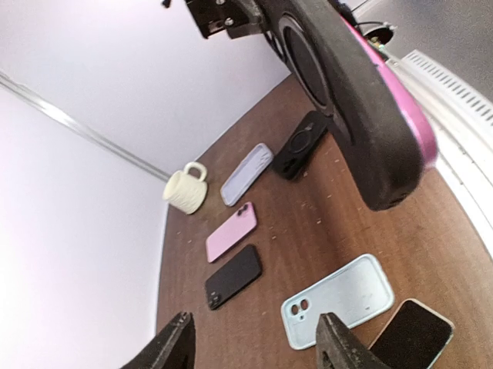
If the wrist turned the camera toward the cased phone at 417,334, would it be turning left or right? Right.
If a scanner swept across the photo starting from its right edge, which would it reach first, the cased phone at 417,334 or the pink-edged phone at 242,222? The cased phone.
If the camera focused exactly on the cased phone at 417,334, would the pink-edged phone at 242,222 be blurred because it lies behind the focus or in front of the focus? Behind the focus.
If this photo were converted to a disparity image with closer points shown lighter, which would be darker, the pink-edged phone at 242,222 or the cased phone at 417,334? The pink-edged phone.
